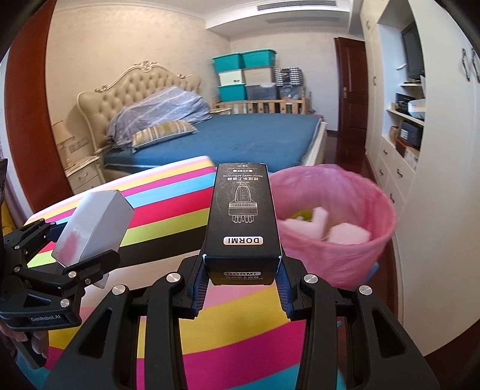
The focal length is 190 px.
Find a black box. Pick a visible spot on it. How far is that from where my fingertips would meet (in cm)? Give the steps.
Where the fingertips would meet: pixel (243, 249), depth ≈ 12.9 cm
Black box: pixel (242, 249), depth ≈ 8.9 cm
Ahead = object depth − fingertip depth = 8.9 − 12.9 = -4.0 cm
Right of the fingertips ≈ -0.1 cm
Down from the fingertips ≈ -1.1 cm
Total distance = √(ahead² + right² + down²) = √((-4.0)² + (-0.1)² + (-1.1)²) = 4.1 cm
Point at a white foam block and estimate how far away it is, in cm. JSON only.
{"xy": [345, 233], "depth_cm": 24.2}
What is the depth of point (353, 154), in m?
2.50
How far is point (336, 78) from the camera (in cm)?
280.1
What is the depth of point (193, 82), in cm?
259.5
